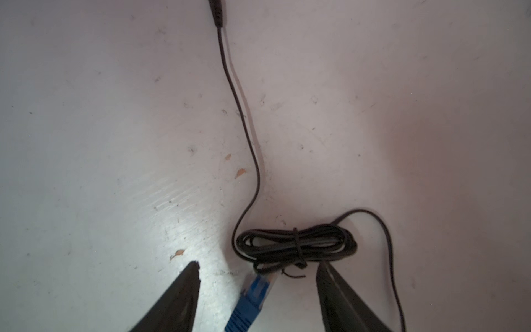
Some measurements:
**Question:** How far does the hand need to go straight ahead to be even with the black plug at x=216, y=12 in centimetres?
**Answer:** About 9 cm

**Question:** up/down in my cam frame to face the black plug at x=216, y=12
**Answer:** Up

